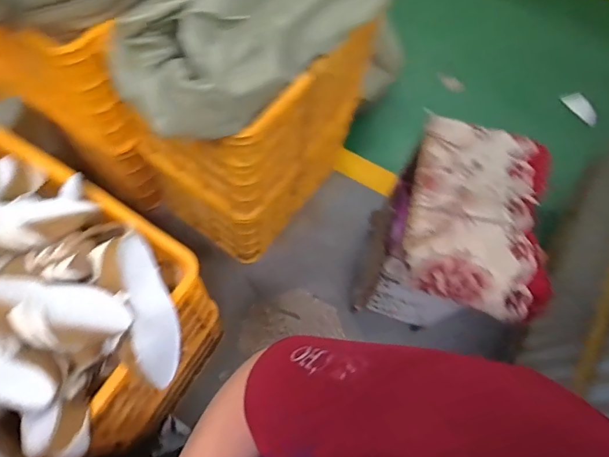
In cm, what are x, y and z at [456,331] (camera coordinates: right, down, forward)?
(49.2, 33.8, 139.0)

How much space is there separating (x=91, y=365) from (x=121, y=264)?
8.32 inches

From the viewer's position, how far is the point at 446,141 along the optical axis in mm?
986

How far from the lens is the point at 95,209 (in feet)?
2.376

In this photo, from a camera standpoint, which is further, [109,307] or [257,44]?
[257,44]

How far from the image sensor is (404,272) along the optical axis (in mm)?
909

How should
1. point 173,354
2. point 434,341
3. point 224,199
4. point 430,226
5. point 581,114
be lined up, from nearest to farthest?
point 173,354, point 430,226, point 224,199, point 434,341, point 581,114

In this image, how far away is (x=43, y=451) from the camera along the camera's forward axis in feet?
1.805

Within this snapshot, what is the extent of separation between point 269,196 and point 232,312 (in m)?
0.454

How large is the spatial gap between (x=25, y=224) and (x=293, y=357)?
0.554 metres

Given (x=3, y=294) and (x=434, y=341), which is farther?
(x=434, y=341)

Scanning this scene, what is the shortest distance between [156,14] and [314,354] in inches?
28.72

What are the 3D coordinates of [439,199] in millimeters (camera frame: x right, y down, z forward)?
(289, -63, 912)

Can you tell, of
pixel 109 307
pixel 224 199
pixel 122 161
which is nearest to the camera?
pixel 109 307

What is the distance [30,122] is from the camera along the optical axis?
3.898ft

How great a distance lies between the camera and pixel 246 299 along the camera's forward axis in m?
1.366

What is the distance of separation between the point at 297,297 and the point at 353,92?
0.683 meters

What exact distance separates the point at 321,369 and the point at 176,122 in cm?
65.9

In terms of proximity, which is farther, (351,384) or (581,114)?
(581,114)

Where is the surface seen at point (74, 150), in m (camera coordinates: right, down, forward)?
(-0.745, -0.252, 1.295)

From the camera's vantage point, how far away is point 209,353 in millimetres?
1272

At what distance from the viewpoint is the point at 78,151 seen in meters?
1.300

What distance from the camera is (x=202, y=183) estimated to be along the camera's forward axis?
1.103 m
